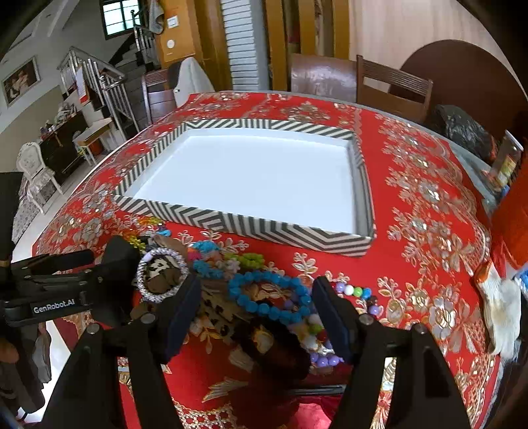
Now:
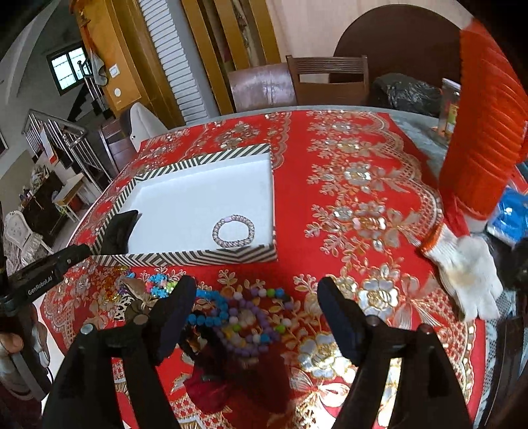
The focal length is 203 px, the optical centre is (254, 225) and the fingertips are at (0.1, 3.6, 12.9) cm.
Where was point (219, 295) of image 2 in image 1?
[300, 283]
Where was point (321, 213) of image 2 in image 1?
[401, 218]
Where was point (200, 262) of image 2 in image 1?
[272, 237]
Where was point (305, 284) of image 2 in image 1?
[388, 289]
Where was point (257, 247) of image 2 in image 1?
[357, 237]
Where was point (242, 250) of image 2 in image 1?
[338, 236]
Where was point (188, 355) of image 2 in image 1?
[246, 354]
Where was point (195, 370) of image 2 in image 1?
[252, 376]
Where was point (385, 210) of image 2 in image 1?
[450, 233]
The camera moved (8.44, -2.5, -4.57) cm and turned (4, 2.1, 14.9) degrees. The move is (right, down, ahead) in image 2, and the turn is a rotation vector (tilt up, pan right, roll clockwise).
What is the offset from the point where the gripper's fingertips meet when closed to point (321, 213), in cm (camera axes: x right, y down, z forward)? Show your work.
In image 1: (401, 218)
Lens distortion: too large to triangulate
Estimated depth ≈ 26.6 cm
Right of the camera ≈ 9.2 cm
Down from the camera ≈ -1.8 cm
Offset = (right, down, depth) - fingertips = (9.2, -1.8, 26.6) - (0.1, 3.6, 12.9) = (9.1, -5.4, 13.7) cm
Would the fingertips close on that exact spot? no
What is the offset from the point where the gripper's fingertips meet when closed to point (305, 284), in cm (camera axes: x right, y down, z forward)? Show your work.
In image 1: (388, 289)
Lens distortion: too large to triangulate
Estimated depth ≈ 20.7 cm
Right of the camera ≈ 5.5 cm
Down from the camera ≈ 6.4 cm
Offset = (right, down, depth) - fingertips = (5.5, 6.4, 20.7) - (0.1, 3.6, 12.9) = (5.4, 2.8, 7.8) cm
Would the fingertips close on that exact spot? no
